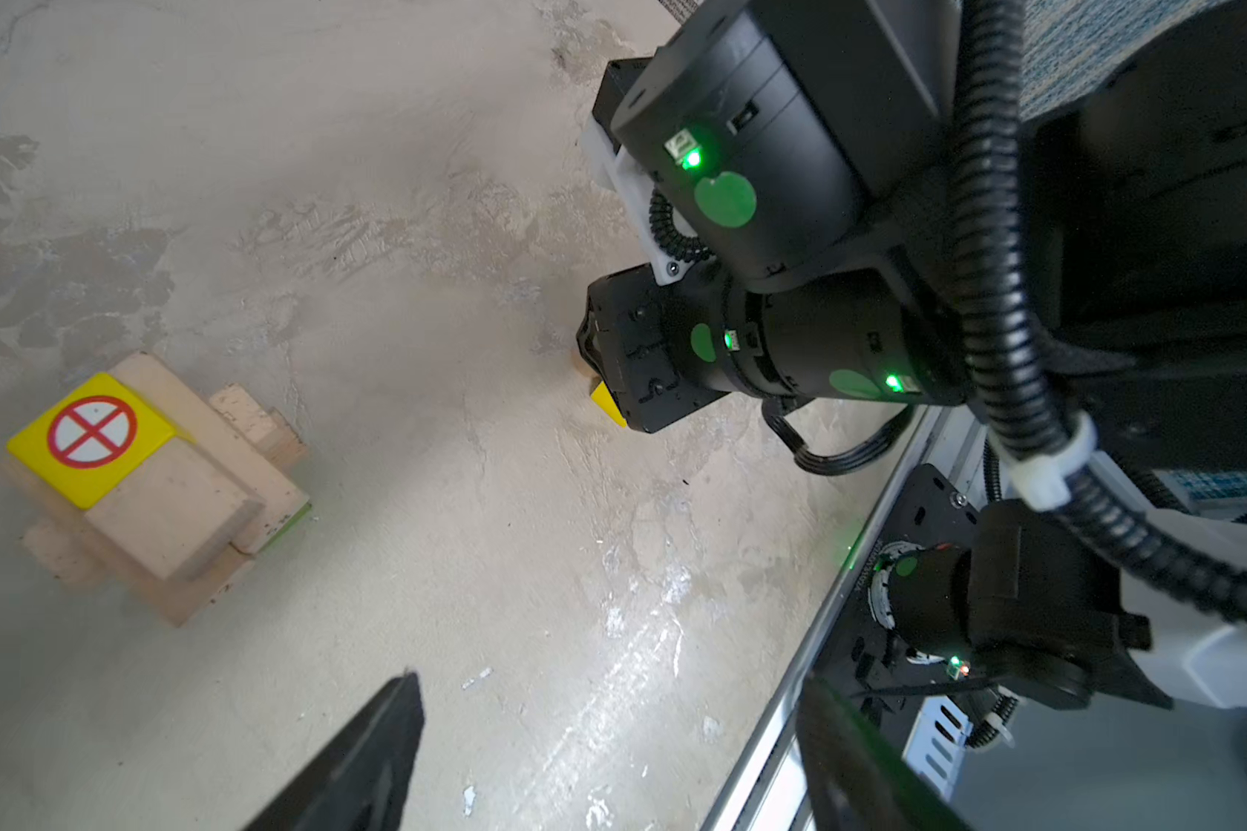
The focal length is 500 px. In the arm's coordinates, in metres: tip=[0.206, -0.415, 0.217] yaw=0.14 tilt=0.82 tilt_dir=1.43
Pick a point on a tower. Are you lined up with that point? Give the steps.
Tower: pixel (148, 488)
Spot straight below the gripper: (502, 580)
Offset right in the picture ≈ -0.118 m
Offset up in the picture ≈ 0.035 m
Picture right, in the arm's axes = (cos(yaw), sin(yaw)) = (cos(0.14), sin(0.14)) = (0.990, 0.140)
Picture up, in the arm's axes = (-sin(yaw), cos(yaw)) = (-0.140, 0.990)
Move = offset right * picture right + offset up * picture up = -0.118 * (0.990, 0.140) + 0.035 * (-0.140, 0.990) = (-0.122, 0.018) m
Target = tip + move = (0.206, -0.415) + (-0.122, 0.018) = (0.084, -0.397) m
Length of the move = sqrt((-0.122)^2 + 0.018^2) = 0.123 m
Lined up (within 0.02 m)? 0.123 >= 0.02, so no
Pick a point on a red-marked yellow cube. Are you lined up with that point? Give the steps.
Red-marked yellow cube: pixel (91, 438)
Spot straight below the gripper: (502, 580)
Offset right in the picture ≈ -0.136 m
Offset up in the picture ≈ 0.048 m
Picture right, in the arm's axes = (cos(yaw), sin(yaw)) = (cos(0.14), sin(0.14)) = (0.990, 0.140)
Picture up, in the arm's axes = (-sin(yaw), cos(yaw)) = (-0.140, 0.990)
Move = offset right * picture right + offset up * picture up = -0.136 * (0.990, 0.140) + 0.048 * (-0.140, 0.990) = (-0.141, 0.028) m
Target = tip + move = (0.206, -0.415) + (-0.141, 0.028) = (0.065, -0.387) m
Length of the move = sqrt((-0.141)^2 + 0.028^2) = 0.144 m
Lined up (within 0.02 m)? 0.144 >= 0.02, so no
